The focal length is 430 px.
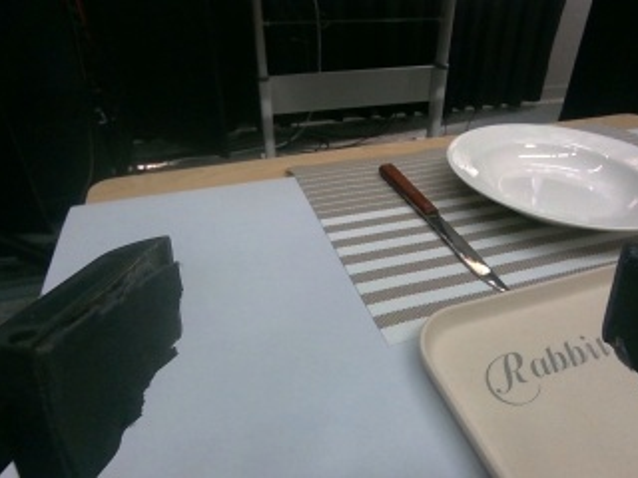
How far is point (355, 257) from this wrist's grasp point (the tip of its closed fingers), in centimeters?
21.9

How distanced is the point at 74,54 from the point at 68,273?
121.2cm

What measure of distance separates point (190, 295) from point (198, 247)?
5.6 cm

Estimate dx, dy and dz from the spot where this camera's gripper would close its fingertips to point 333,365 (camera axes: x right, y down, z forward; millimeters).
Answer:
(-10, 66, 136)

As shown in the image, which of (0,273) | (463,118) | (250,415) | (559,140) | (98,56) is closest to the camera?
(250,415)

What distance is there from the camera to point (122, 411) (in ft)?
0.232

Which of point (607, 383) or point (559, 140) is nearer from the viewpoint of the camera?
point (607, 383)

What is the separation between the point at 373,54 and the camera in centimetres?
192.4

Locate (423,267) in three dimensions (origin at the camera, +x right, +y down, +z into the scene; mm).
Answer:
(78, 22, 316)

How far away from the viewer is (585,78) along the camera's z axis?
1389 millimetres

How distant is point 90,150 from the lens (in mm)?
1394

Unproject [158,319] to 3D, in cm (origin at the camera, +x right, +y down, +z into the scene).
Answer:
(-2.9, 1.5, 8.0)

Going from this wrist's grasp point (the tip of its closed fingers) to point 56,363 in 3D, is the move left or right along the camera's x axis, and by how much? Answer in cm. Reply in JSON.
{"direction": "left", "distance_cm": 5.2}

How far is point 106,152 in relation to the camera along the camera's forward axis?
1505 mm

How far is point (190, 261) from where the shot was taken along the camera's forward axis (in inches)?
13.09

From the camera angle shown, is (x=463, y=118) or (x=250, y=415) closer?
(x=250, y=415)

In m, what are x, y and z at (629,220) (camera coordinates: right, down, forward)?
(0.245, -0.015, 0.322)

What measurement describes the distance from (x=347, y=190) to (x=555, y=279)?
206 mm

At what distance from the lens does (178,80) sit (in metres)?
1.624

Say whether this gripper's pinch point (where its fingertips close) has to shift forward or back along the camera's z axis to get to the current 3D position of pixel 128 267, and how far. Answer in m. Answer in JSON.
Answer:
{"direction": "back", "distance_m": 0.037}

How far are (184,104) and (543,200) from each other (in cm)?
155.6

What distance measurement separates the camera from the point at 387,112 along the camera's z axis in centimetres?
239.4

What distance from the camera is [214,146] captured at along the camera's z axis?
1738 mm

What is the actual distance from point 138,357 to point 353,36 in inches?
78.61

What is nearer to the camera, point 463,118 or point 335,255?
point 335,255

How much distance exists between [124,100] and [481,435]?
6.420ft

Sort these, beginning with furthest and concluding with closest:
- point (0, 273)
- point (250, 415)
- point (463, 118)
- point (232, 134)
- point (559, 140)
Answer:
point (463, 118) > point (232, 134) > point (0, 273) > point (559, 140) > point (250, 415)
